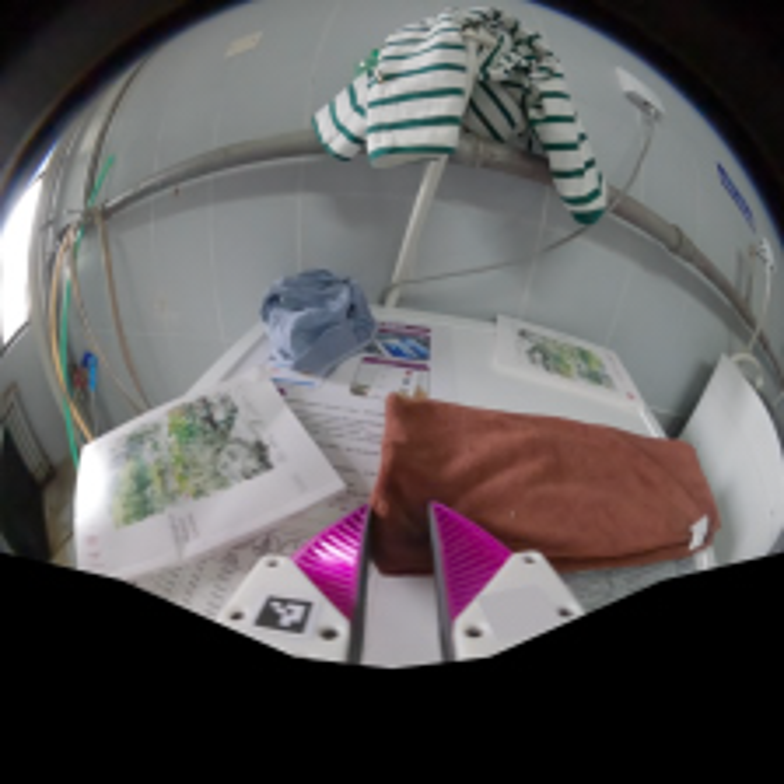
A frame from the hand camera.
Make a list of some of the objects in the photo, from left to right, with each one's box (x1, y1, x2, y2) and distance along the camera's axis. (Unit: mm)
- white book: [74, 371, 346, 578], 184 mm
- grey pipe: [105, 130, 784, 385], 285 mm
- blue cap: [262, 270, 374, 374], 341 mm
- brown folded towel: [371, 396, 721, 574], 194 mm
- white book: [494, 315, 644, 410], 396 mm

